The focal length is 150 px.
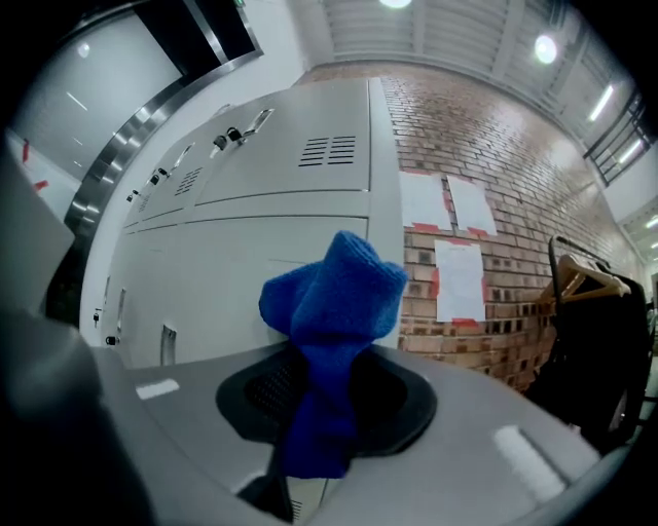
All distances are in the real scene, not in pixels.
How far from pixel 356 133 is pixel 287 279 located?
8.54 inches

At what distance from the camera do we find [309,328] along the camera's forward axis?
0.261ft

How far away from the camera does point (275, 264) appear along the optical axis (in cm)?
13.6

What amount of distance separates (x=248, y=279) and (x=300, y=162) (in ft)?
0.500

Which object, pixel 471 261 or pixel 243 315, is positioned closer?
pixel 243 315

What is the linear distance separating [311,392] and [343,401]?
2.2 cm

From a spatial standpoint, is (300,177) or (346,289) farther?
(300,177)

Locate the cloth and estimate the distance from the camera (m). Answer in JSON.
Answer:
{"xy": [334, 307], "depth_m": 0.074}

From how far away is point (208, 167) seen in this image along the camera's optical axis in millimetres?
228

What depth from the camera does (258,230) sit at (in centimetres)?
15.1

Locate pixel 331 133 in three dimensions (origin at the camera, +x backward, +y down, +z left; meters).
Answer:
(-0.187, -0.187, -0.002)

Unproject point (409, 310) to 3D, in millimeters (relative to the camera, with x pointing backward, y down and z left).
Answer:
(-481, 165, -269)

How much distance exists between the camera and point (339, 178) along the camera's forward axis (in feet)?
0.507

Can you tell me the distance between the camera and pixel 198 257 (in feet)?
0.520

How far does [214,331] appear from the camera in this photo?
4.98 inches

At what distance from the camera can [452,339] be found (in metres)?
0.422

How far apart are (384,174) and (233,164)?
0.233 meters

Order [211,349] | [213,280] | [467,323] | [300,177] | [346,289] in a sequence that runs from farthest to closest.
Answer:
[467,323] → [300,177] → [213,280] → [211,349] → [346,289]
